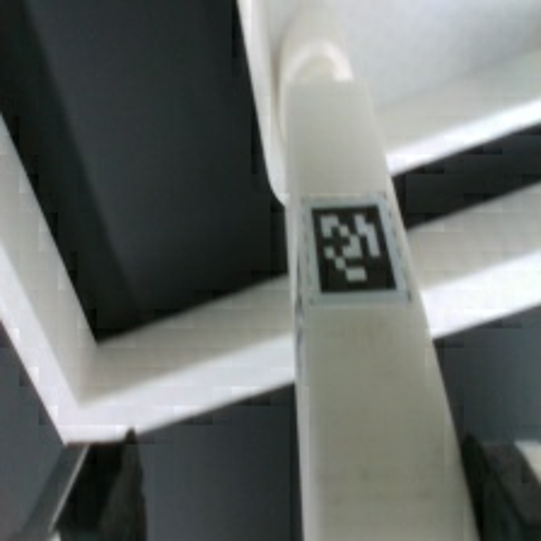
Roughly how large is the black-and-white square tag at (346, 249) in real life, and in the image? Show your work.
Physical size ≈ 2.4 cm
Endpoints: (313, 253), (395, 245)
Apparent size = sqrt((395 - 313)^2 + (253 - 245)^2) = 82 px
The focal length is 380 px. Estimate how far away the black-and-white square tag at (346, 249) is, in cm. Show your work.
Distance from the camera = focal length * physical size / apparent size = 380 * 2.4 / 82 = 11.1 cm
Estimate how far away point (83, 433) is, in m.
0.242
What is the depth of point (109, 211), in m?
0.223
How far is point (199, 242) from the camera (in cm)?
22.9
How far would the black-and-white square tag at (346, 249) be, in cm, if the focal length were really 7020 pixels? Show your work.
Distance from the camera = focal length * physical size / apparent size = 7020 * 2.4 / 82 = 205.5 cm
